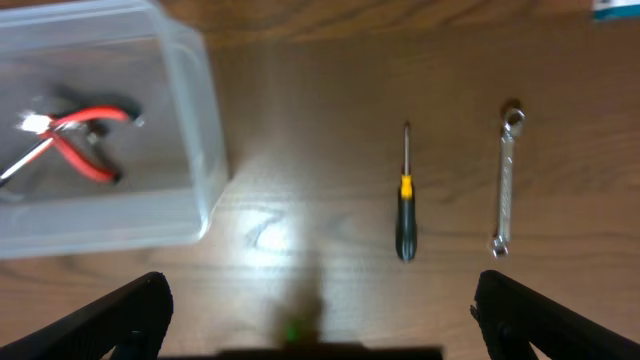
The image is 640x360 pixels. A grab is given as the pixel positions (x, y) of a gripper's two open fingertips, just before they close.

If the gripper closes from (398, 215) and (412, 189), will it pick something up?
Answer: No

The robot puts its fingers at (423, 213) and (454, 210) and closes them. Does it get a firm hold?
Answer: No

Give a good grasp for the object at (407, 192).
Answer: [[387, 217], [423, 214]]

